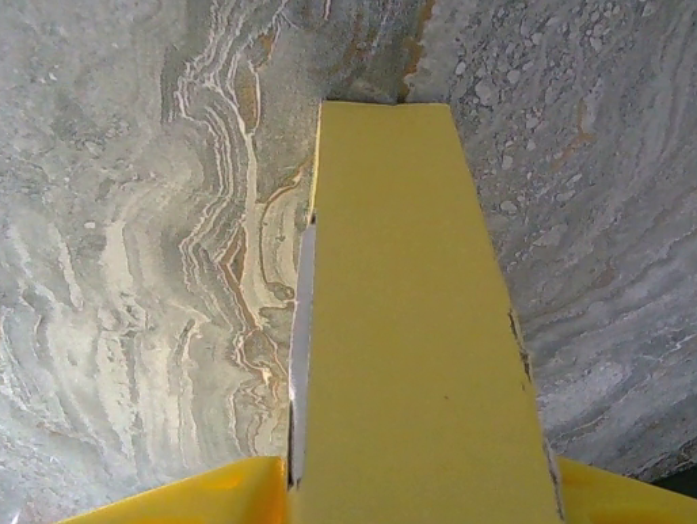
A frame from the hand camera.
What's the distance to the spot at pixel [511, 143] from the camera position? 0.138 m
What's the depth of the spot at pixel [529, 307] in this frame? 0.188 m
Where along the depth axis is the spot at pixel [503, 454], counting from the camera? 0.063 m
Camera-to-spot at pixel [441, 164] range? 0.108 m
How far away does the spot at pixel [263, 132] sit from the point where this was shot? 0.131 m
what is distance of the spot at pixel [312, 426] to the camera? 0.065 m
